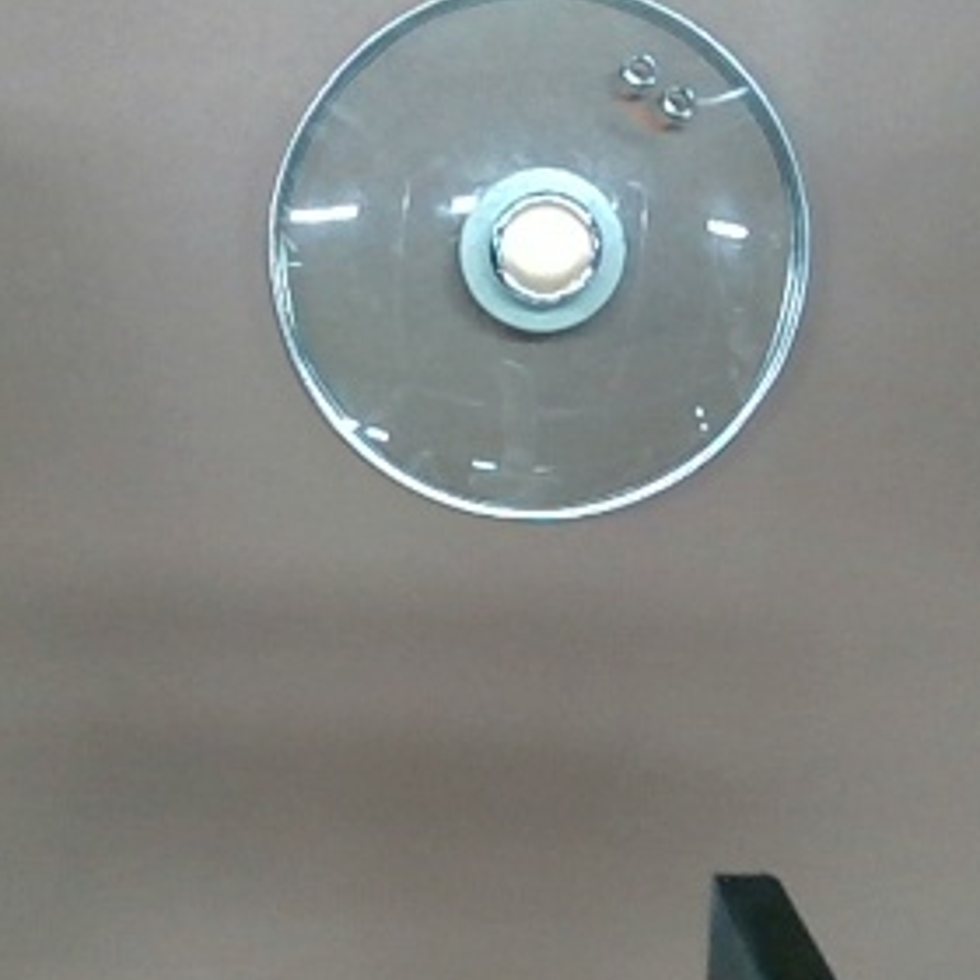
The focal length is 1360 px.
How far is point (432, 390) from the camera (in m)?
0.618
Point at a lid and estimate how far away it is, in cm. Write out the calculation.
Location: (540, 204)
Opposite edges: (271, 248), (806, 248)
Size in the image = 806 - 271 = 535 px
Real size ~ 24.0 cm
Depth = focal length * real size / size in the image = 1360 * 24.0 / 535 = 61.0 cm
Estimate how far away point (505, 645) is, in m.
0.628
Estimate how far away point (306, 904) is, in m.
0.643
